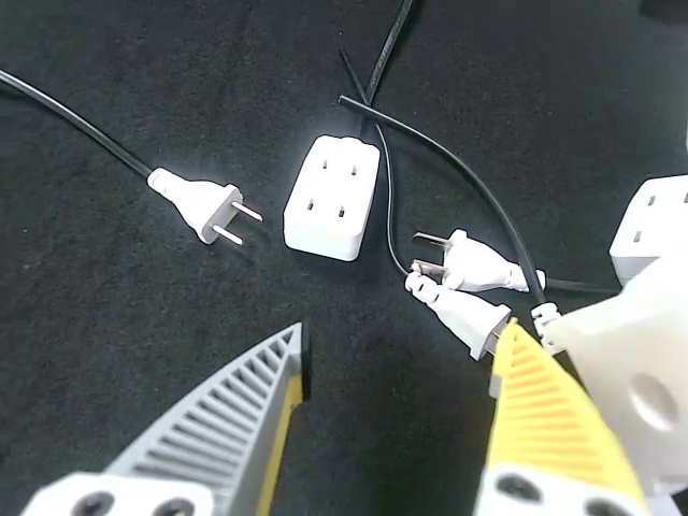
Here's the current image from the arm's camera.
1. A vertical line sweeps across the photo from right to left. Which does it reach last, the two-prong plug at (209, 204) or the white outlet block at (328, 206)?
The two-prong plug.
2. Would the two-prong plug be left of centre in a horizontally flipped copy of this image?
No.
